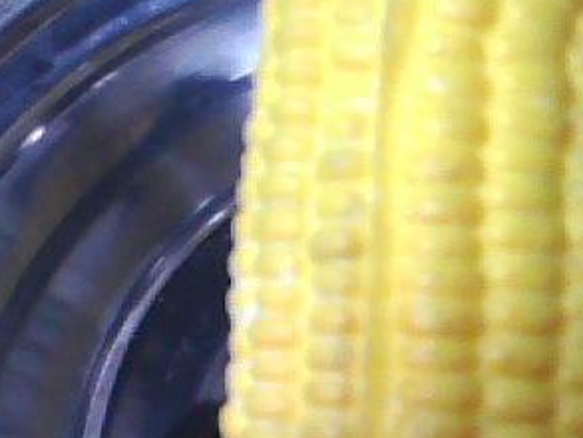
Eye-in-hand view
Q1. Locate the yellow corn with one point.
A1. (450, 206)

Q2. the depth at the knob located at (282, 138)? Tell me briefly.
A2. I don't see a knob.

